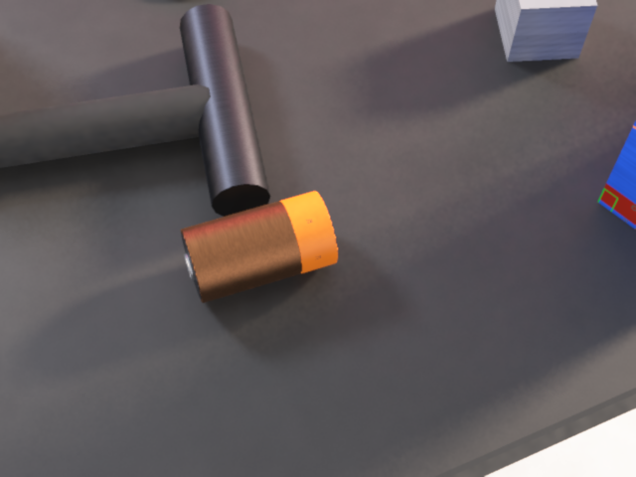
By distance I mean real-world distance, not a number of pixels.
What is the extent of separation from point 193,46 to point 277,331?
149 millimetres

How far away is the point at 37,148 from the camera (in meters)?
0.443

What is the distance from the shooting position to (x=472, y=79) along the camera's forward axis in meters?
0.492

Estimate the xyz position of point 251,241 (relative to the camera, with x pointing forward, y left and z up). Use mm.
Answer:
(403, 27, -1)

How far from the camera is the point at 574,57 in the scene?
499 mm

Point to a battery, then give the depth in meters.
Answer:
(259, 245), 0.403 meters

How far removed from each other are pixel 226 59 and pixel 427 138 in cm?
10.5

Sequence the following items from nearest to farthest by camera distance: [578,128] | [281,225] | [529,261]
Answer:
[281,225] → [529,261] → [578,128]

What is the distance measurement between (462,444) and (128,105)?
21.3 cm

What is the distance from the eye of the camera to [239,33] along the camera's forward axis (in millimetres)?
506

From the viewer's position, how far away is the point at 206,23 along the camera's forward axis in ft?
1.553

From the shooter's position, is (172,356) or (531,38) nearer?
(172,356)

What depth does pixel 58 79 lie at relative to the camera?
1.602 feet

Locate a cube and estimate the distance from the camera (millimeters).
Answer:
[544, 28], 479 millimeters

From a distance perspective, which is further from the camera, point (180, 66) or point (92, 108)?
point (180, 66)

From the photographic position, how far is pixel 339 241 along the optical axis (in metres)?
0.440

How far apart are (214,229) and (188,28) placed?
12.4 cm

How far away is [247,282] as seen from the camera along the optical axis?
0.408 metres

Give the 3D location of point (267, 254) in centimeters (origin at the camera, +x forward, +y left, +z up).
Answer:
(40.4, 2.1, -0.7)
